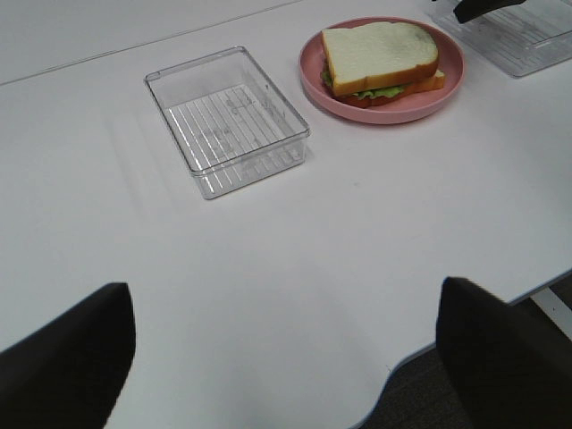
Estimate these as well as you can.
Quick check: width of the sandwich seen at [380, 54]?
The estimated width of the sandwich seen at [380, 54] is 13.9cm.
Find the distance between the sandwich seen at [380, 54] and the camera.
Along the camera's viewing axis, the sandwich seen at [380, 54] is 53.4cm out.
